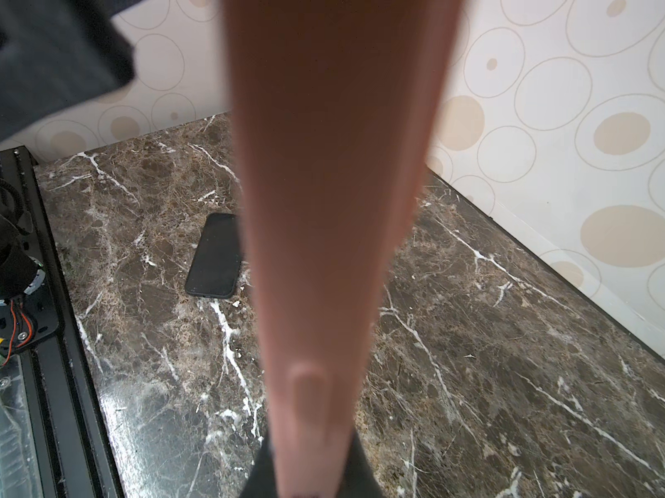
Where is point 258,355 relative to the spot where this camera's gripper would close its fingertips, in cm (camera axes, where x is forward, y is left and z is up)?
(28.3, 9.4, -8.7)

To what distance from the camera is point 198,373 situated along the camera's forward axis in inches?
13.78

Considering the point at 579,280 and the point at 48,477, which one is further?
the point at 579,280

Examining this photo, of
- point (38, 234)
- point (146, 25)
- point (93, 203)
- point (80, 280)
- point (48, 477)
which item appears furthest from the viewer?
point (146, 25)

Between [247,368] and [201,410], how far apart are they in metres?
0.07

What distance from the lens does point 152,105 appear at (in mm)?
601

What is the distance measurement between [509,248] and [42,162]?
96.1cm

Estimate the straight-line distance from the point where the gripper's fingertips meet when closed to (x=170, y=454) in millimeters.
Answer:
318

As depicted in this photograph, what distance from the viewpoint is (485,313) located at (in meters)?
0.48

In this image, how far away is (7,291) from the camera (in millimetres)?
324

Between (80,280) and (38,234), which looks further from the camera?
(38,234)

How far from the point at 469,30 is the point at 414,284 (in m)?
0.46

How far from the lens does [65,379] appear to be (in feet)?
1.04

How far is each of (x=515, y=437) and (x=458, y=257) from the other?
0.27 m

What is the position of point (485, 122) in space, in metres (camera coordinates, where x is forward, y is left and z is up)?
(0.585, -0.304, 0.238)

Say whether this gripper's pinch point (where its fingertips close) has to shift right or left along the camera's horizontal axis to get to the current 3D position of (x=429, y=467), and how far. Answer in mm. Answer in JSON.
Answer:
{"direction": "right", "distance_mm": 123}

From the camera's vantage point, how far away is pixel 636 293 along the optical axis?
519mm

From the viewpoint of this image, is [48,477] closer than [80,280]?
Yes

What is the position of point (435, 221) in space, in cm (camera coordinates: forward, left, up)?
(58.1, -20.5, 5.2)

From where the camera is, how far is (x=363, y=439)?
70 mm

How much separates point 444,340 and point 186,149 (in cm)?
59.8

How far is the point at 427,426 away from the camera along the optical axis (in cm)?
37.0

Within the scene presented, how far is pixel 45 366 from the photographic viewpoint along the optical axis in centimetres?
32.0

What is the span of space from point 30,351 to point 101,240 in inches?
6.60

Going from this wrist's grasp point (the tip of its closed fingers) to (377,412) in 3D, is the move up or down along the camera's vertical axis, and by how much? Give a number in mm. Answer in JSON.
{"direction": "down", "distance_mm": 148}

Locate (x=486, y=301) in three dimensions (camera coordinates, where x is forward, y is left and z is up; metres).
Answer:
(0.496, -0.259, -0.083)

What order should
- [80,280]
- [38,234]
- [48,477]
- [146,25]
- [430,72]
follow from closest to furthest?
1. [430,72]
2. [48,477]
3. [80,280]
4. [38,234]
5. [146,25]
